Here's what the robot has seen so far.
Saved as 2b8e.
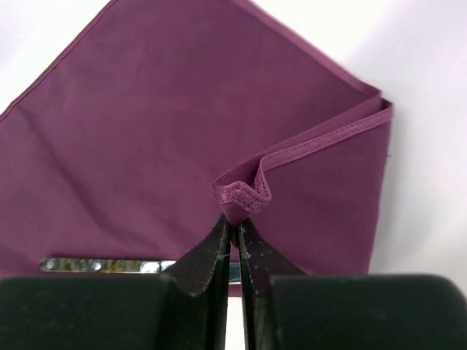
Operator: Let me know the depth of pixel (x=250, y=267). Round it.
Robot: Approximately 0.09 m.
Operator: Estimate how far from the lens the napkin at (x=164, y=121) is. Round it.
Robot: Approximately 0.29 m.
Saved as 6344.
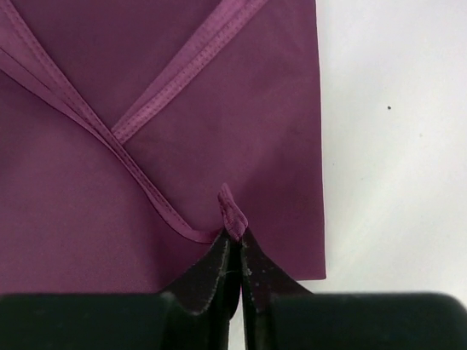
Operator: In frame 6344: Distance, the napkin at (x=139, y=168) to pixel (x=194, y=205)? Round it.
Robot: Approximately 0.04 m.
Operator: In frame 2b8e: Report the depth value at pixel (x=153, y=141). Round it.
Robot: Approximately 0.29 m.
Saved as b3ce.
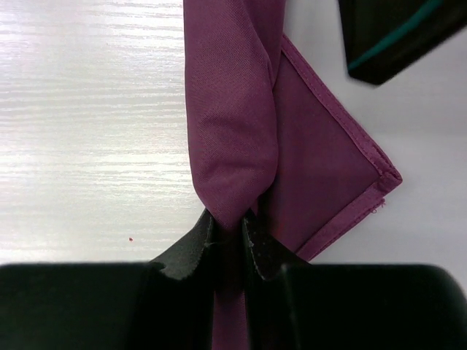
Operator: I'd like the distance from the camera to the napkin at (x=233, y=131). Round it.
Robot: Approximately 0.12 m.
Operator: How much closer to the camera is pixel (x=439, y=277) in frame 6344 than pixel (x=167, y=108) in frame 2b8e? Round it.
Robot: 0.06 m.
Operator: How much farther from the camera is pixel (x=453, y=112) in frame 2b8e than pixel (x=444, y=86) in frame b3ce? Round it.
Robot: 0.10 m.
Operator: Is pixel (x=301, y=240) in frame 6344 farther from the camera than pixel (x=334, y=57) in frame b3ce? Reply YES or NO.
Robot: YES.
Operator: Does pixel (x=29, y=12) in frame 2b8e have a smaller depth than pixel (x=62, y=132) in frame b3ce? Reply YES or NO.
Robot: NO.
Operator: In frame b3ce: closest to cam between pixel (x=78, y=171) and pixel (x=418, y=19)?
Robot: Pixel (x=418, y=19).
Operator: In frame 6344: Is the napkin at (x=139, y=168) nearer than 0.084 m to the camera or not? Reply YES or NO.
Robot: NO.
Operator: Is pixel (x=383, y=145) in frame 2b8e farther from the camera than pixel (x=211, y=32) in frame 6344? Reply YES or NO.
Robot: YES.
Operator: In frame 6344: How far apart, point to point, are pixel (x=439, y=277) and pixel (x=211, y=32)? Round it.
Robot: Approximately 0.23 m.
